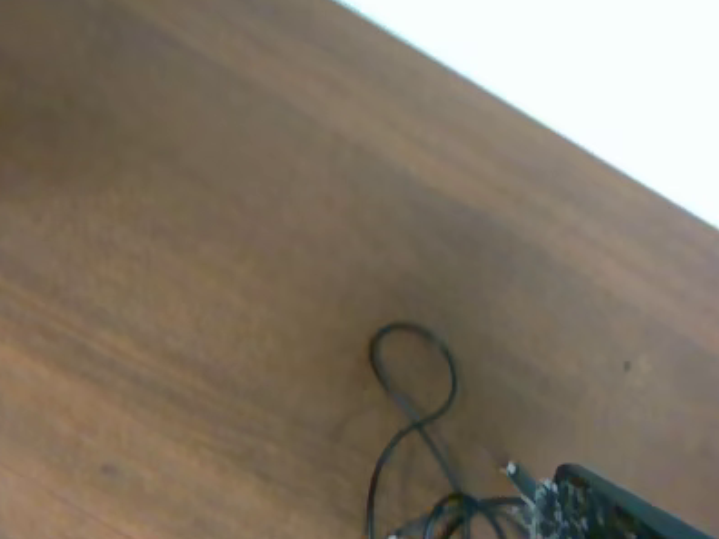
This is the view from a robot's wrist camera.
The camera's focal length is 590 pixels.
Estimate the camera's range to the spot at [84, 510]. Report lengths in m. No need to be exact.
It's about 0.29 m away.

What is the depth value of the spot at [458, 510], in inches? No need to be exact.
It's about 15 in away.

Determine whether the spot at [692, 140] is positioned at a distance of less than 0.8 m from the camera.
Yes

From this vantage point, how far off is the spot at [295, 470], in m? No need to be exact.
The camera is 0.34 m from the spot at [295, 470].

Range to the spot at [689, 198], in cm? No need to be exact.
The spot at [689, 198] sits about 61 cm away.

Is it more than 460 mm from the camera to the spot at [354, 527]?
No

